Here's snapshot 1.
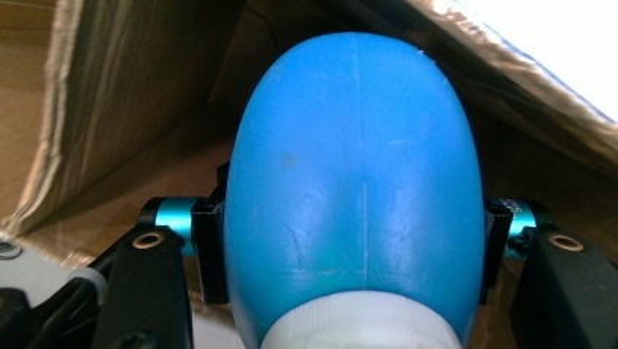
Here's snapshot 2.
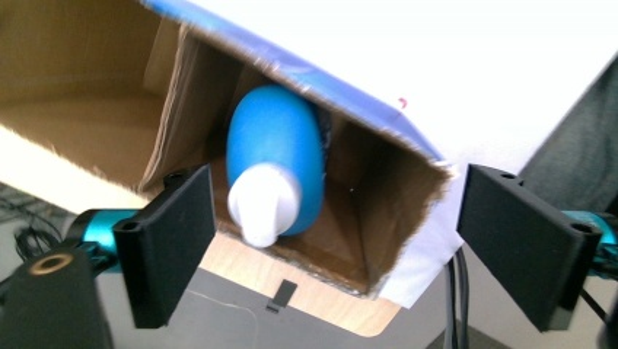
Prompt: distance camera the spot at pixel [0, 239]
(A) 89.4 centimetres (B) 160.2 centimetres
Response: (A) 89.4 centimetres

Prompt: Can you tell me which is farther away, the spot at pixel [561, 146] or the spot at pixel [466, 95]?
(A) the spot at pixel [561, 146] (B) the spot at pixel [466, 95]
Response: (A) the spot at pixel [561, 146]

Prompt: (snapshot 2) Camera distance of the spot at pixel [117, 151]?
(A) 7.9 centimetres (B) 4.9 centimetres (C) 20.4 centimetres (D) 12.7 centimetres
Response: (C) 20.4 centimetres

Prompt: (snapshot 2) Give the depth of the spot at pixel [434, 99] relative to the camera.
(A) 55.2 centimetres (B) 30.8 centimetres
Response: (B) 30.8 centimetres

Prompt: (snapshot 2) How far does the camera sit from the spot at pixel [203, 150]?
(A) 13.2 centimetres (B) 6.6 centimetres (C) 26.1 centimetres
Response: (C) 26.1 centimetres

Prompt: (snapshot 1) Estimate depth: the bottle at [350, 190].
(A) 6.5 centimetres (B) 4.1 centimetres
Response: (A) 6.5 centimetres

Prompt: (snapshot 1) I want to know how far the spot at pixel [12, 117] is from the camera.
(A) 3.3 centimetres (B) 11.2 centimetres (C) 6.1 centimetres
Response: (B) 11.2 centimetres

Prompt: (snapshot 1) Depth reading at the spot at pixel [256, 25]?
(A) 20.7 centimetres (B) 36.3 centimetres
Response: (A) 20.7 centimetres

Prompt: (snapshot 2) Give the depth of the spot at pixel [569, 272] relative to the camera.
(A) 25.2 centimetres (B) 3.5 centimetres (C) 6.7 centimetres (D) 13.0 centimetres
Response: (C) 6.7 centimetres

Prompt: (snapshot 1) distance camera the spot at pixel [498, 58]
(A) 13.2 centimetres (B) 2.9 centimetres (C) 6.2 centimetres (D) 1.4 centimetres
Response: (C) 6.2 centimetres

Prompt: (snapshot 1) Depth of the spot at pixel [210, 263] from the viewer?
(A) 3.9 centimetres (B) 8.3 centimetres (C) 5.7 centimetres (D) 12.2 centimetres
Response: (B) 8.3 centimetres

